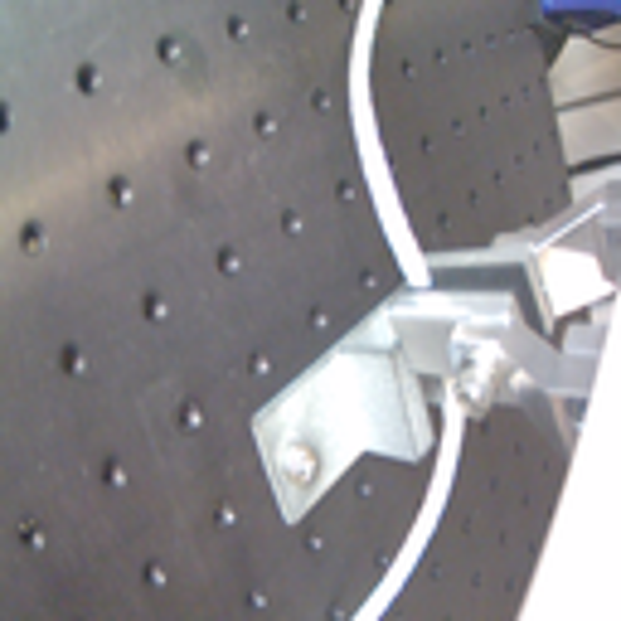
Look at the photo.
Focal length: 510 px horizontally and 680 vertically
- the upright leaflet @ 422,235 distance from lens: not in frame
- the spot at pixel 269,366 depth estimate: 15 cm
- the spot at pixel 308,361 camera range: 16 cm
